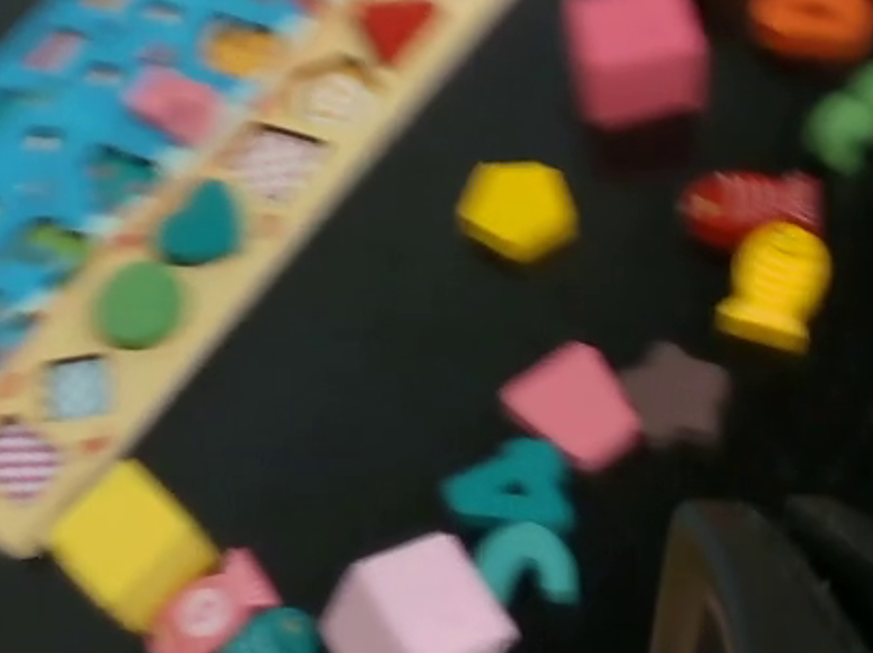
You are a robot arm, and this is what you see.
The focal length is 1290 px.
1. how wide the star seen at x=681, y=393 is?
3.1 centimetres
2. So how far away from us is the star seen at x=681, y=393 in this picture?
42.5 centimetres
